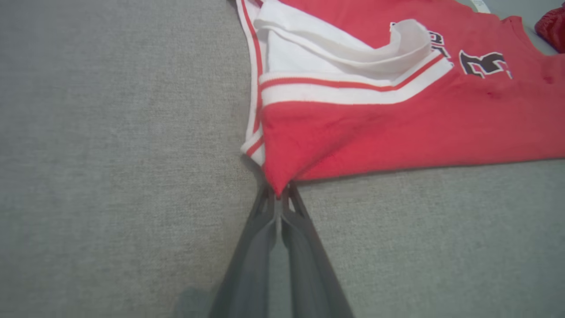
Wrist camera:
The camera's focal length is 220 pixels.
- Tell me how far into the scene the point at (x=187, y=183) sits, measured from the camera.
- It's roughly 10.8 centimetres from the lens.
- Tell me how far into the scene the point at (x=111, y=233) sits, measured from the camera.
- It's roughly 9.4 centimetres from the lens.
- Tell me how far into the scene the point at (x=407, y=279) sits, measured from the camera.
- It's roughly 11.7 centimetres from the lens.
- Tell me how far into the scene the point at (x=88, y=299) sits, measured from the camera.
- It's roughly 8.5 centimetres from the lens.
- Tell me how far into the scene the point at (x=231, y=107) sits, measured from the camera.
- It's roughly 12.9 centimetres from the lens.
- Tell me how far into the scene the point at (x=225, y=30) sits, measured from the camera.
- It's roughly 15.6 centimetres from the lens.
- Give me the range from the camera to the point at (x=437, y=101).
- Around 16.0 centimetres.
